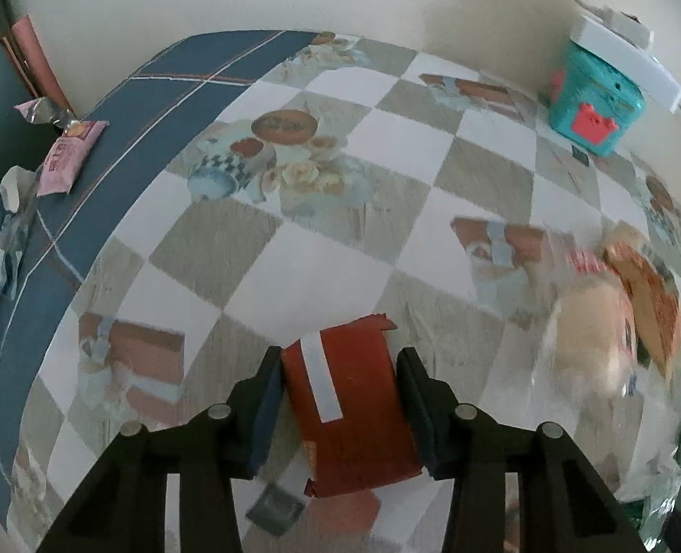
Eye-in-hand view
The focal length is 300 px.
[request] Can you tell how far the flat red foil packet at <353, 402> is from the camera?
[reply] 99 mm.
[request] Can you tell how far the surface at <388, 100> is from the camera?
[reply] 214 mm.
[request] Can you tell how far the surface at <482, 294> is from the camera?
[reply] 145 mm.
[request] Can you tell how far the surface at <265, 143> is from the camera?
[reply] 195 mm.
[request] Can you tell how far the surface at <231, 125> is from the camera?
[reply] 207 mm.
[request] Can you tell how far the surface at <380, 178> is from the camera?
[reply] 177 mm.
